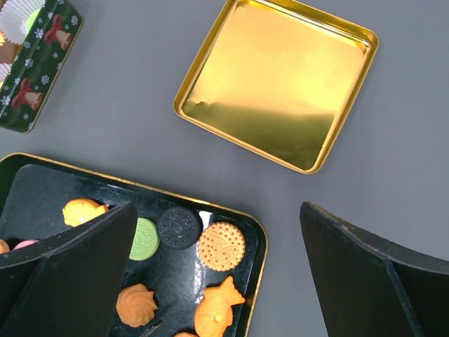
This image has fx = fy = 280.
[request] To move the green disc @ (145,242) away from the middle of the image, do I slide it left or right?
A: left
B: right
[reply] A
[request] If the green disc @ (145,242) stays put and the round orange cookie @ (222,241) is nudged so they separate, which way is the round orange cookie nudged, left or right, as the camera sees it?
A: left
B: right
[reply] B
